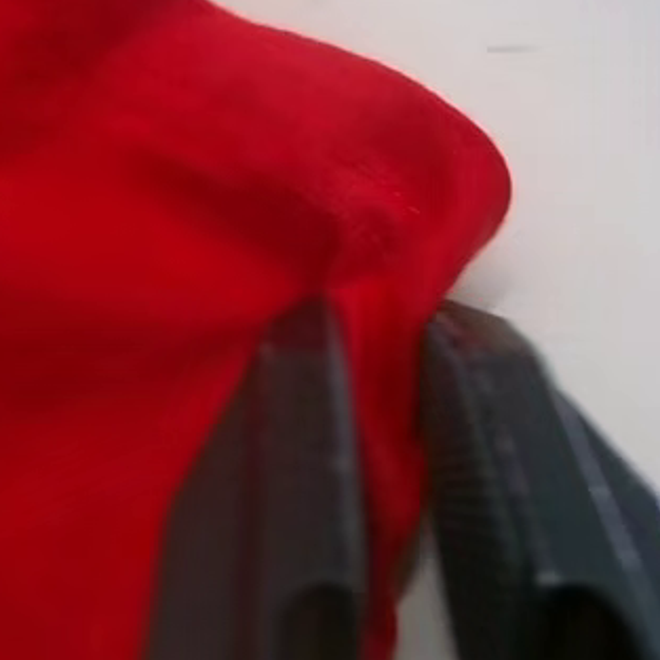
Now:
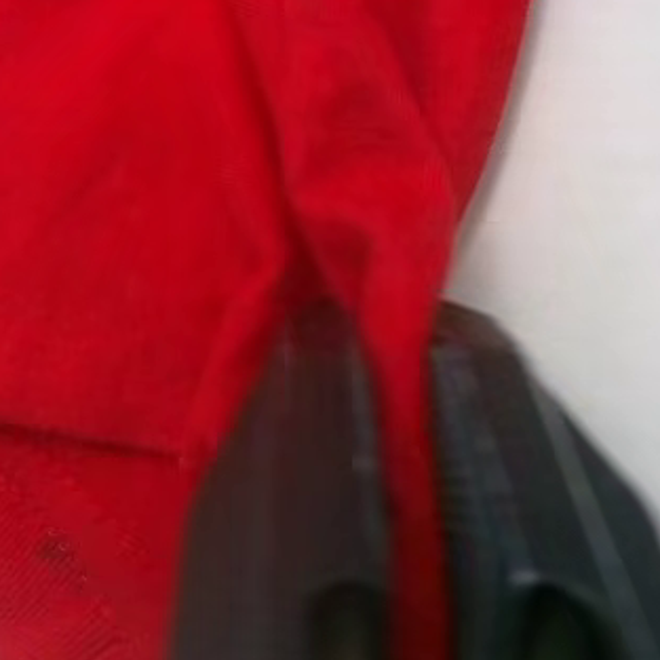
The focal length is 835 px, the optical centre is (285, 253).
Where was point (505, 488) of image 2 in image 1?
on the gripper
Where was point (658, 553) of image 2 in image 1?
on the gripper
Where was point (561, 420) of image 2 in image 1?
on the gripper
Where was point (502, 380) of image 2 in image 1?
on the gripper
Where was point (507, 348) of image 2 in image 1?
on the gripper
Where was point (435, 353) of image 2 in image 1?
on the gripper
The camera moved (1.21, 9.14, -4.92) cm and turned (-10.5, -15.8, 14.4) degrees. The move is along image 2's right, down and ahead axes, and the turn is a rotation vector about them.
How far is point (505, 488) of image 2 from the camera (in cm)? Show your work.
In image 1: it moves with the camera, so can't triangulate
Depth by eye ~ 6.1 cm
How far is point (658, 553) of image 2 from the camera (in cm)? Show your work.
In image 1: it moves with the camera, so can't triangulate
Depth by eye ~ 6.1 cm
